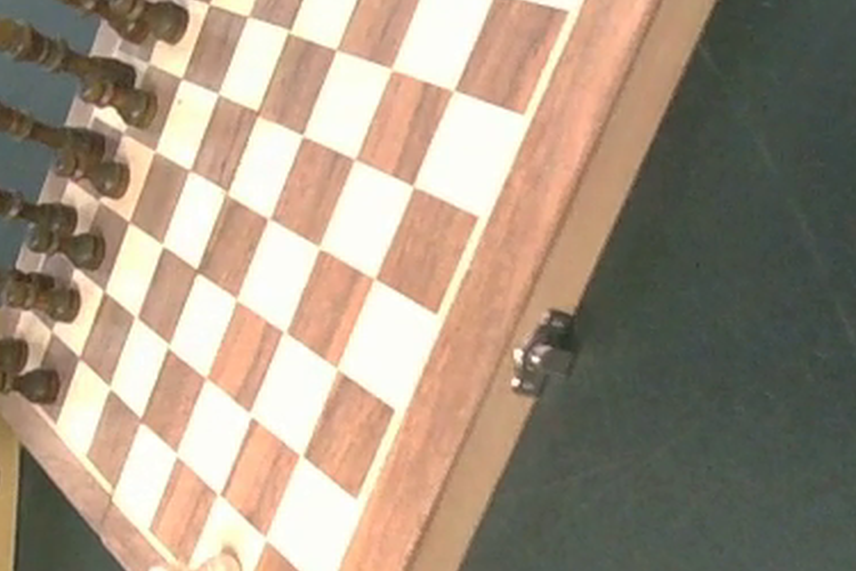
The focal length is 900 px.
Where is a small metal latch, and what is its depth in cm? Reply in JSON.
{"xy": [546, 357], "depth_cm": 25.2}
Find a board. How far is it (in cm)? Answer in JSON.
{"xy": [414, 87], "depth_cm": 27.5}
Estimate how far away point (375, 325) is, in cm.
27.2
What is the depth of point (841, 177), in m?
0.22
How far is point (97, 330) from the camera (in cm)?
36.5
